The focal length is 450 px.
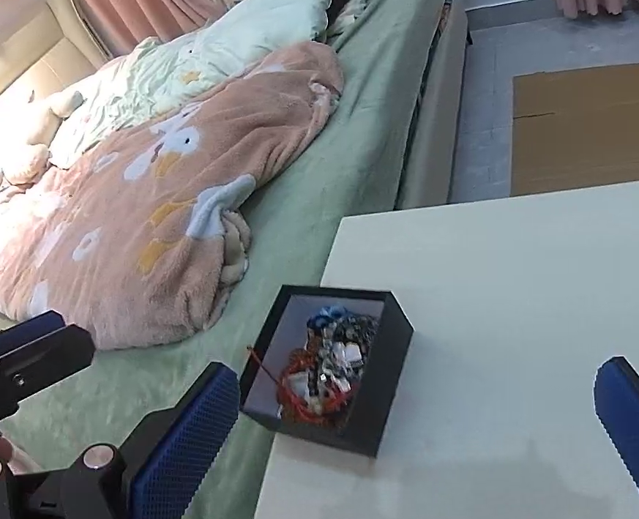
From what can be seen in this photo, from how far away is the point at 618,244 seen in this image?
318 mm

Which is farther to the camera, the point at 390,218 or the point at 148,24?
the point at 148,24

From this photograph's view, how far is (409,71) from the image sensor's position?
811 millimetres

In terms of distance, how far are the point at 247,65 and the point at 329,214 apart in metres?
0.545

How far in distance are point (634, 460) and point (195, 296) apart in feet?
1.565

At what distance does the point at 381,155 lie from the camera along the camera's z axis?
643 mm

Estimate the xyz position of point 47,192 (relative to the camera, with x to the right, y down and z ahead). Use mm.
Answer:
(-851, -183, 1194)

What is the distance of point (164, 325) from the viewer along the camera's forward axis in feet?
1.658

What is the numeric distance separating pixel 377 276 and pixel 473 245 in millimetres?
97

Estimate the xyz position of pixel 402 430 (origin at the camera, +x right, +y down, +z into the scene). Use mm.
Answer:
(58, 131, 323)

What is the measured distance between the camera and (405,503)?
0.285 m

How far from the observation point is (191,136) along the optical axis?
2.193ft

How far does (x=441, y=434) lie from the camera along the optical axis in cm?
30.5

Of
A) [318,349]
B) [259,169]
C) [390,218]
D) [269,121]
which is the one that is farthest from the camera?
[269,121]

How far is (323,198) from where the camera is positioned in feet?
1.846

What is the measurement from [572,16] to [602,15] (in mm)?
190

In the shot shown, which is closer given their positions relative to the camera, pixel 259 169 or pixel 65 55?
pixel 259 169

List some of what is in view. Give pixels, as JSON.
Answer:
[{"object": "thin red strand", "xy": [264, 367]}]
